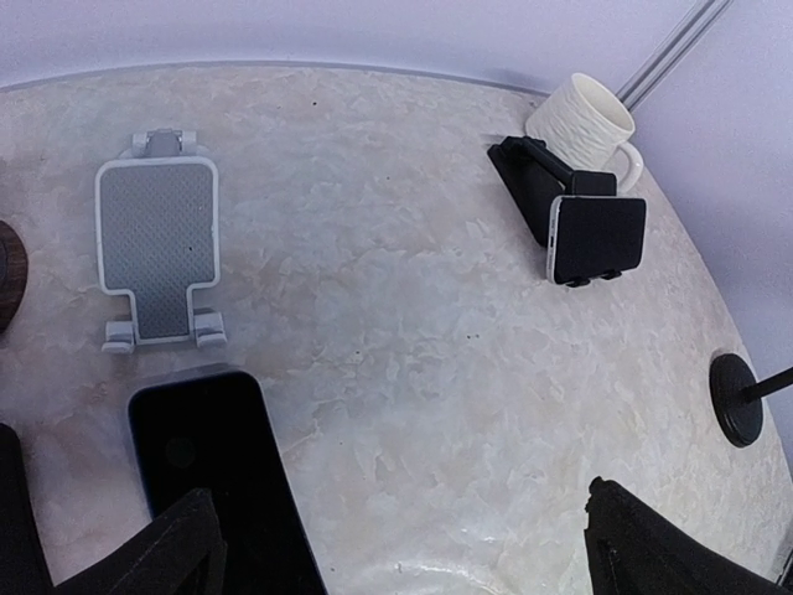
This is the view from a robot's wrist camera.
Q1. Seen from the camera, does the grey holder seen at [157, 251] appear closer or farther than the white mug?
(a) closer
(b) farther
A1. (a) closer

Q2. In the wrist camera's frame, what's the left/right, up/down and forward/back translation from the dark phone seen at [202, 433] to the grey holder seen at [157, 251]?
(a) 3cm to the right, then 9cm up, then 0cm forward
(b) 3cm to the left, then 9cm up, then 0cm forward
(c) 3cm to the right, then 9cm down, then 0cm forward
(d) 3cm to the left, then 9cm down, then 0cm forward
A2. (b) 3cm to the left, then 9cm up, then 0cm forward

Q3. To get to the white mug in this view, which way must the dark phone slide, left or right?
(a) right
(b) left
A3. (a) right

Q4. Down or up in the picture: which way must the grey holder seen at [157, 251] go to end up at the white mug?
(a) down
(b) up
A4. (b) up

